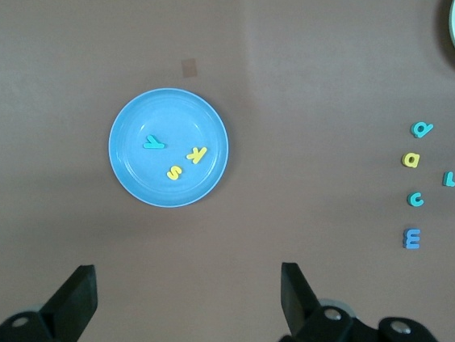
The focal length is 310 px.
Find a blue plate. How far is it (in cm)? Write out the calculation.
Pixel: (169, 143)
Edge pixels: (168, 88), (168, 207)
Span in the image = 207 - 88 = 119 px
Physical span ≈ 19.9 cm
Depth = focal length · physical span / span in the image = 310 · 19.9 / 119 = 51.8 cm
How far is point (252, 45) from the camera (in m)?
0.524
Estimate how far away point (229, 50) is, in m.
0.524
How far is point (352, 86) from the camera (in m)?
0.533
